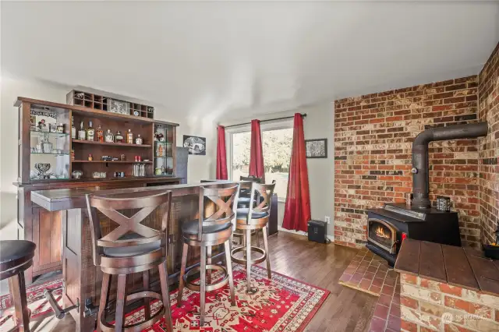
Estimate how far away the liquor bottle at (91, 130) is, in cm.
328.7
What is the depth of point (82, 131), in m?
3.211
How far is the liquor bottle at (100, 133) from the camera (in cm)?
340.2
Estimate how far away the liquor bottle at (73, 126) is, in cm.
312.8
